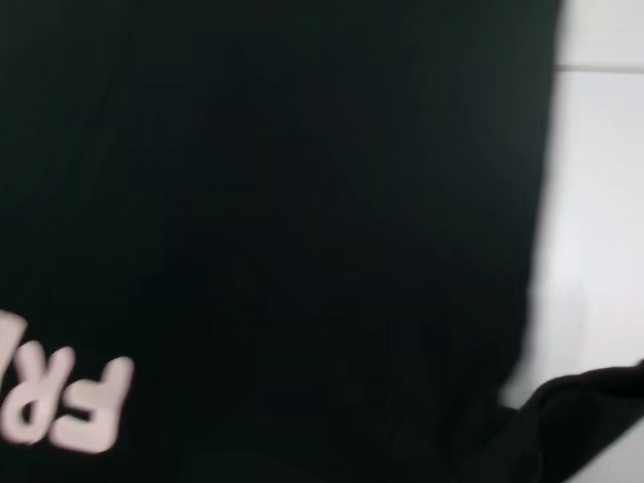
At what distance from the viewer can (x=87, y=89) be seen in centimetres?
42.0

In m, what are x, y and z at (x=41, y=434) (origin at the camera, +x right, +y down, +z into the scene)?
(-0.145, 0.097, 0.312)

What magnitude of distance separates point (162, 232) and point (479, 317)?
7.20 inches

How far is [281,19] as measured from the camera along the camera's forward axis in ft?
1.297

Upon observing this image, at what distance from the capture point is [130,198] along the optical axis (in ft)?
1.207

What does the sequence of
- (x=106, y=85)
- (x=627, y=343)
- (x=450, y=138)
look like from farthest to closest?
(x=106, y=85), (x=450, y=138), (x=627, y=343)

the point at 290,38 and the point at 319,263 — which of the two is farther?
the point at 290,38

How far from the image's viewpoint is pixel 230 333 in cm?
30.7

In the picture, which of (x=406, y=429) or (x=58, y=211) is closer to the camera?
(x=406, y=429)

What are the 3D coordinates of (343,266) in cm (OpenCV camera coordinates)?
(0.8, 1.2, 30.6)

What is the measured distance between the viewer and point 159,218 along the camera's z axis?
35.4 cm

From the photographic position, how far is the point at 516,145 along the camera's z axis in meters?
0.309

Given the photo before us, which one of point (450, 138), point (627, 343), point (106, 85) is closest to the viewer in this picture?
point (627, 343)

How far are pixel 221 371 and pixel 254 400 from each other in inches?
0.92

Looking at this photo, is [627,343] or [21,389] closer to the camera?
[627,343]

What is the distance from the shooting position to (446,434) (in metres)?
0.260

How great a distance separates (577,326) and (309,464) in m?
0.131

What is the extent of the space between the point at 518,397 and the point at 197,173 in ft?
0.704

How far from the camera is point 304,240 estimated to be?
1.047ft

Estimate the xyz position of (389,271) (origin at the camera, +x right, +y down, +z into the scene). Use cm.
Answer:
(3.0, 1.4, 29.8)

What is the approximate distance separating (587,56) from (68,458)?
0.331 meters

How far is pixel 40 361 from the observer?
1.091 feet

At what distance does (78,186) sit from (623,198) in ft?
1.013
